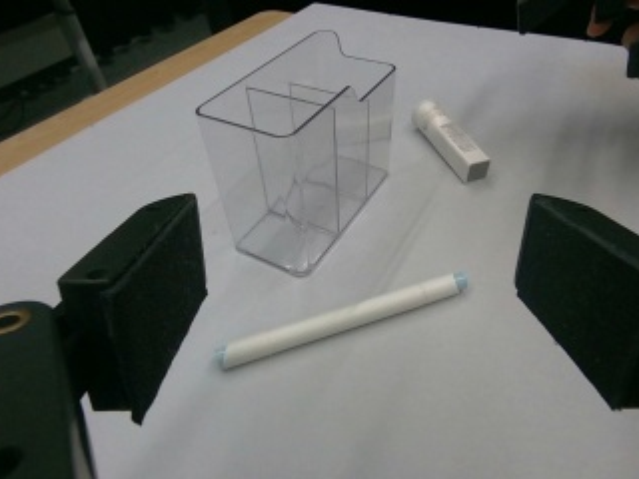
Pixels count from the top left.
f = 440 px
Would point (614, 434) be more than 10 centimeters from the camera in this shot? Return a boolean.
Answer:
true
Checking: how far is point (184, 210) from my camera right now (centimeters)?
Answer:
approx. 9.6 centimeters
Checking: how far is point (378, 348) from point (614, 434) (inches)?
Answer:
approx. 4.6 inches
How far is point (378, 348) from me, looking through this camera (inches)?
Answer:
approx. 9.3 inches
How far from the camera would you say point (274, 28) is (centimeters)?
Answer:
approx. 59.0 centimeters
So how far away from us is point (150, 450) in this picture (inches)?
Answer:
approx. 8.2 inches
